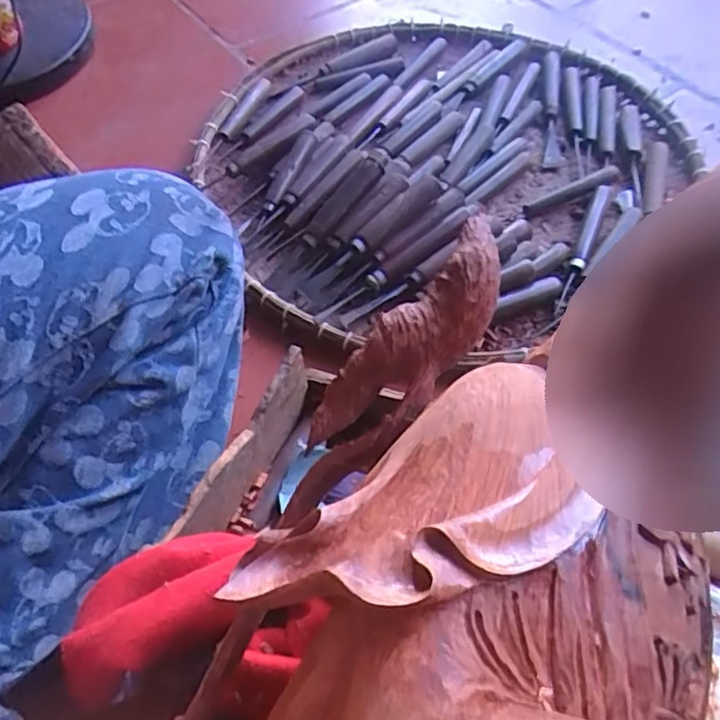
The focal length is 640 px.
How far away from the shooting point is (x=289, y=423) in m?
0.454

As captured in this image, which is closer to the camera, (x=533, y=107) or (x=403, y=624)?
(x=403, y=624)

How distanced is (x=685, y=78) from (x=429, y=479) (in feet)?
2.506

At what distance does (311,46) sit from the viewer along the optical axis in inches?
29.86

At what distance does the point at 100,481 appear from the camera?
1.273 ft

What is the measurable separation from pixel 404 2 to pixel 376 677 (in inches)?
34.66

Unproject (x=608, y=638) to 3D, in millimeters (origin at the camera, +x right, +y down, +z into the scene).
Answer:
(63, 70, 160)

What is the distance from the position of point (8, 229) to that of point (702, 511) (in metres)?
0.378

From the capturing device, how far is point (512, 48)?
749 millimetres

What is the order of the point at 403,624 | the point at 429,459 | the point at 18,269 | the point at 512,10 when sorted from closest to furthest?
the point at 403,624
the point at 429,459
the point at 18,269
the point at 512,10

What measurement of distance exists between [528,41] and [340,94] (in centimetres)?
23.0

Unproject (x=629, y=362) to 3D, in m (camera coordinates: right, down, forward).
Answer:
(0.086, 0.001, 0.205)

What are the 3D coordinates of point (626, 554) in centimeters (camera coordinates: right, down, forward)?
(7.3, 5.4, 17.5)

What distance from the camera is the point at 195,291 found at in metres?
0.393

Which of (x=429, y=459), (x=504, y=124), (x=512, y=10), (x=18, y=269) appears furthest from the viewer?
(x=512, y=10)

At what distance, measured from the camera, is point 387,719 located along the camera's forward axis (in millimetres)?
142

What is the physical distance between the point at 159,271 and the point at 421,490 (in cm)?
26.6

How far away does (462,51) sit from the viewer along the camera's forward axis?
0.753 metres

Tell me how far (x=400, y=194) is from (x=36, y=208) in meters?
0.314

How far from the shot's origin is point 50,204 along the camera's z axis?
38.6 cm

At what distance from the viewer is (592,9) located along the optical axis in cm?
83.2

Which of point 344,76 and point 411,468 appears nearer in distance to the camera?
point 411,468

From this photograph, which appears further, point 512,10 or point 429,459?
point 512,10
